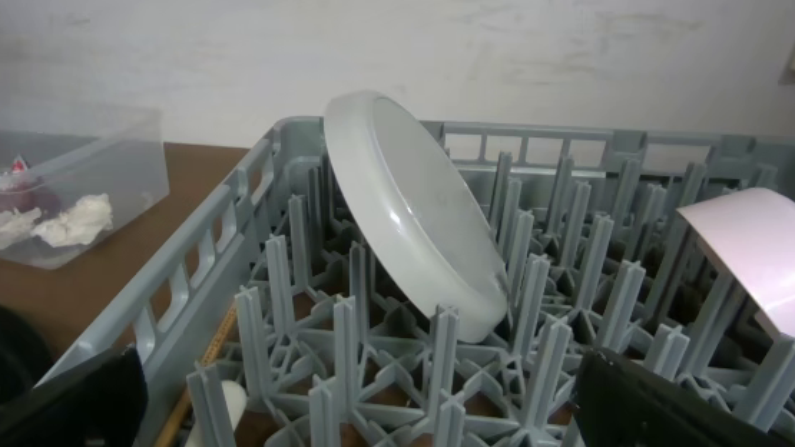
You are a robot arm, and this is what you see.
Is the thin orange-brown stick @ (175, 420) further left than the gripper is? yes
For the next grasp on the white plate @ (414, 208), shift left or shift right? right
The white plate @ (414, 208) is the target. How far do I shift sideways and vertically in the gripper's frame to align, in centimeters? 2.7 centimeters to the right; 3.4 centimeters down
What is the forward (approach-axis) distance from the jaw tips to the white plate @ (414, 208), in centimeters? approximately 14.8 centimeters
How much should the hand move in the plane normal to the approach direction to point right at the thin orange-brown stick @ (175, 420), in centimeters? 10.6 centimeters to the left; 15.1 centimeters down
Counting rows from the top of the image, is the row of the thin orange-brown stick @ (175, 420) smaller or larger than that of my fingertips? larger
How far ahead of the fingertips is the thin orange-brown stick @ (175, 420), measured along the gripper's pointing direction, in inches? approximately 4.4 inches
